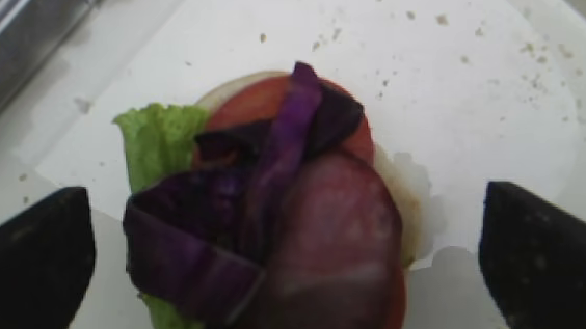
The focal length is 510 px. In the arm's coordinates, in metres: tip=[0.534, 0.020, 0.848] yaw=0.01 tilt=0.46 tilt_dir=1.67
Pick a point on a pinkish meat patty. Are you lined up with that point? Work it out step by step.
Pinkish meat patty: pixel (330, 267)
Going straight down, the gripper lands at: (291, 207)
Error right in the picture ≈ 0.011 m
Error up in the picture ≈ -0.016 m
Picture right, in the arm's axes = (cos(yaw), sin(yaw)) = (cos(0.01), sin(0.01)) = (1.000, 0.010)
Picture up, in the arm's axes = (-sin(yaw), cos(yaw)) = (-0.010, 1.000)
Move = error right × picture right + error up × picture up = 0.011 × (1.000, 0.010) + (-0.016) × (-0.010, 1.000) = (0.011, -0.016) m
Goal = tip + move = (0.534, 0.020) + (0.011, -0.016) = (0.545, 0.004) m
Distance to move = √(0.011² + (-0.016)²) = 0.019 m
Lined up (within 0.02 m)? 0.019 < 0.02, so yes
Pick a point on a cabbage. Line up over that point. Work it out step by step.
Cabbage: pixel (233, 210)
Going straight down, the gripper lands at: (291, 207)
Error right in the picture ≈ -0.015 m
Error up in the picture ≈ 0.000 m
Picture right, in the arm's axes = (cos(yaw), sin(yaw)) = (cos(0.01), sin(0.01)) = (1.000, 0.010)
Picture up, in the arm's axes = (-sin(yaw), cos(yaw)) = (-0.010, 1.000)
Move = error right × picture right + error up × picture up = -0.015 × (1.000, 0.010) + 0.000 × (-0.010, 1.000) = (-0.015, 0.000) m
Goal = tip + move = (0.534, 0.020) + (-0.015, 0.000) = (0.519, 0.020) m
Distance to move = √((-0.015)² + 0.000²) = 0.015 m
Lined up before the move (within 0.02 m)? 0.015 < 0.02, so yes
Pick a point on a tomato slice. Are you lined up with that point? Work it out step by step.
Tomato slice: pixel (351, 142)
Going straight down, the gripper lands at: (291, 207)
Error right in the picture ≈ 0.018 m
Error up in the picture ≈ 0.018 m
Picture right, in the arm's axes = (cos(yaw), sin(yaw)) = (cos(0.01), sin(0.01)) = (1.000, 0.010)
Picture up, in the arm's axes = (-sin(yaw), cos(yaw)) = (-0.010, 1.000)
Move = error right × picture right + error up × picture up = 0.018 × (1.000, 0.010) + 0.018 × (-0.010, 1.000) = (0.018, 0.018) m
Goal = tip + move = (0.534, 0.020) + (0.018, 0.018) = (0.552, 0.038) m
Distance to move = √(0.018² + 0.018²) = 0.025 m
Lined up (within 0.02 m)? 0.025 ≥ 0.02, so no
